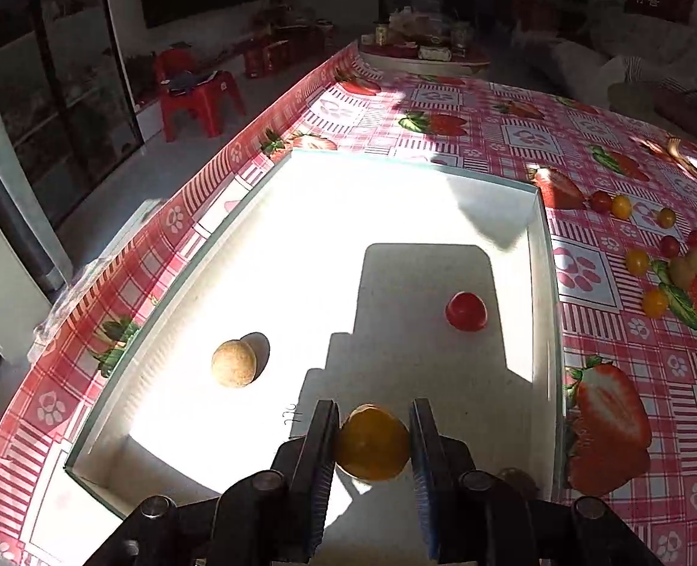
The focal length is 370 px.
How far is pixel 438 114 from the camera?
451 mm

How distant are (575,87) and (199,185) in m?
2.180

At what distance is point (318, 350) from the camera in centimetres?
20.0

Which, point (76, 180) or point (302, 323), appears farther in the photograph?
point (76, 180)

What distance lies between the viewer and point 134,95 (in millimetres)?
1634

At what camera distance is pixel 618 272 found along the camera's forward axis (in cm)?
23.7

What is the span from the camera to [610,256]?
0.821 feet

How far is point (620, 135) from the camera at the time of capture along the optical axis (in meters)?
0.447

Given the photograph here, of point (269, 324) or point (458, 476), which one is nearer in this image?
point (458, 476)

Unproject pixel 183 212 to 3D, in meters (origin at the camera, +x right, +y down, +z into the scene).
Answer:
(-0.119, -0.052, 0.247)

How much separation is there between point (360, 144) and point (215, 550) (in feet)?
1.285

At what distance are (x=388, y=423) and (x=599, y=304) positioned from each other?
0.199m

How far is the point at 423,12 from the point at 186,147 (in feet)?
5.126

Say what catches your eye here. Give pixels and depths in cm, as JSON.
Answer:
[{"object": "small yellow fruit", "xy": [373, 442], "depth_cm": 10.0}]

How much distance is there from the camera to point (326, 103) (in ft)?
1.475

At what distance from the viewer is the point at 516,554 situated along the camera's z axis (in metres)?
0.047

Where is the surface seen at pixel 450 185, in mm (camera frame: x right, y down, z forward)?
(80, -78, 282)

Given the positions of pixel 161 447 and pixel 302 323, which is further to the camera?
pixel 302 323
